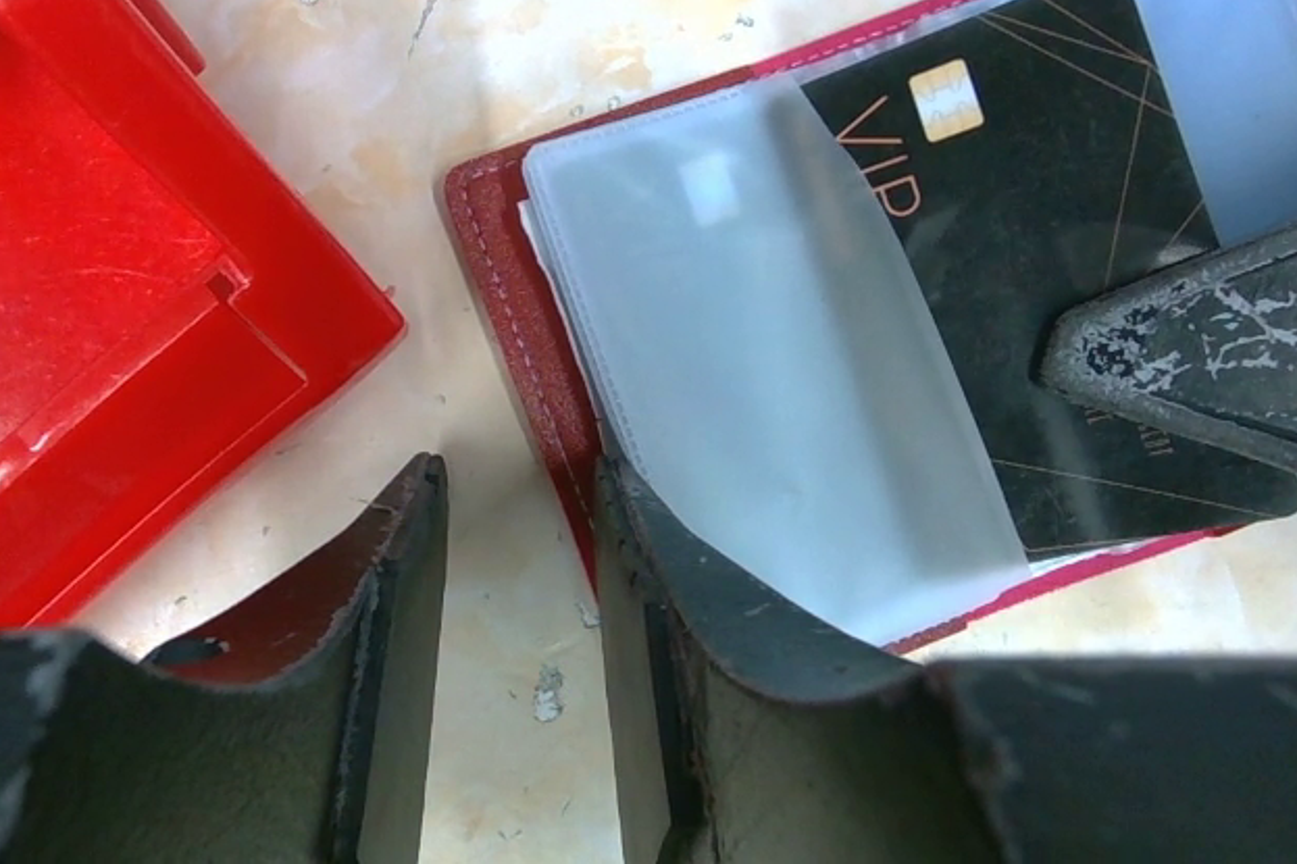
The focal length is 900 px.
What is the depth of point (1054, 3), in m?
0.15
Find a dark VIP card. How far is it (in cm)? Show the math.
Position in the image: (1004, 130)
Edges: (943, 338), (1213, 232)
Apparent size = sqrt((1213 - 943)^2 + (338 - 232)^2) = 290 px
Actual size ≈ 4.8 cm
Depth = focal length * actual size / apparent size = 900 * 4.8 / 290 = 14.9 cm
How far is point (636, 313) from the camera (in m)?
0.15
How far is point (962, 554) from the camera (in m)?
0.15
